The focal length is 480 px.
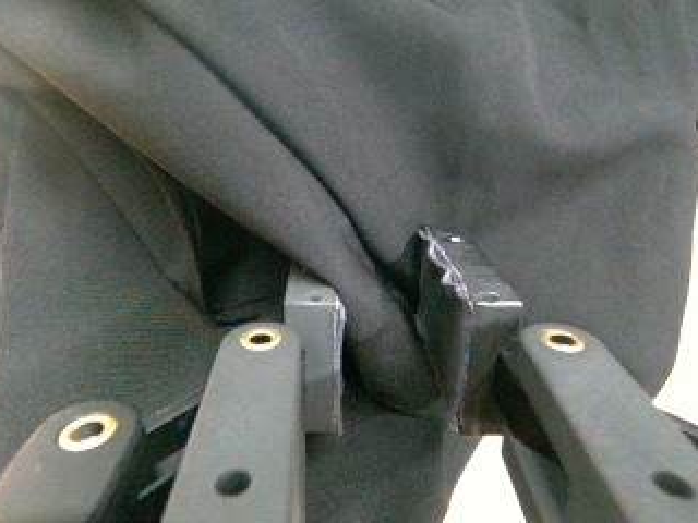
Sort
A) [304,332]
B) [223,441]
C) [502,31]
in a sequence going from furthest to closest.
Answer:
[502,31]
[304,332]
[223,441]

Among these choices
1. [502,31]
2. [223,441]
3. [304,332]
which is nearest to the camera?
[223,441]

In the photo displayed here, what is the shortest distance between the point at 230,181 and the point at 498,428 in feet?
0.214

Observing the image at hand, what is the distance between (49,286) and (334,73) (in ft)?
0.241

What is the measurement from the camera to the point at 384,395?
99mm

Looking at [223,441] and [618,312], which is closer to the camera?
[223,441]

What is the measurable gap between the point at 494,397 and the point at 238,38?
79 mm

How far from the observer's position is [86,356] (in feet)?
0.304

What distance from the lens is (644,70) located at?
15.3cm

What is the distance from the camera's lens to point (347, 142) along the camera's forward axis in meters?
0.095

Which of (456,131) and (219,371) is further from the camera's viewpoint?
(456,131)

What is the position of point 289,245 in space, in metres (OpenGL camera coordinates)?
(-0.011, 0.003, -0.088)

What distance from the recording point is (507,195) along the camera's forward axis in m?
0.125

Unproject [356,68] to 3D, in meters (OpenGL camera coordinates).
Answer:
(0.002, 0.040, -0.098)

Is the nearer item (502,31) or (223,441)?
(223,441)

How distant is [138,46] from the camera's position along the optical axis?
0.277 feet

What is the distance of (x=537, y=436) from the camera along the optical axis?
0.069 meters

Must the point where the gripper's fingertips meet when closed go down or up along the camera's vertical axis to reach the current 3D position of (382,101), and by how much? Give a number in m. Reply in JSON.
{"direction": "up", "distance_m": 0.036}

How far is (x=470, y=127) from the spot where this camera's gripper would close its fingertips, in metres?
0.040

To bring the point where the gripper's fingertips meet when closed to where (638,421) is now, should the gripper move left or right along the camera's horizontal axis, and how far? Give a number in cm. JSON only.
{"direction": "right", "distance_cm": 2.8}

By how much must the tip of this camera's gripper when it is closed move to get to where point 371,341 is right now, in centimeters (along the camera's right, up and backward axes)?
(-0.2, -1.4, 1.8)

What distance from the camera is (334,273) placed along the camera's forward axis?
0.090 m

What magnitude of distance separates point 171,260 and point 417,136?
0.062 metres

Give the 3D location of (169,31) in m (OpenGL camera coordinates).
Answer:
(-0.033, 0.042, -0.084)

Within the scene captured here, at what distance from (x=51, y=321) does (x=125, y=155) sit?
3.8cm

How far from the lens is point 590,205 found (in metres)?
0.140
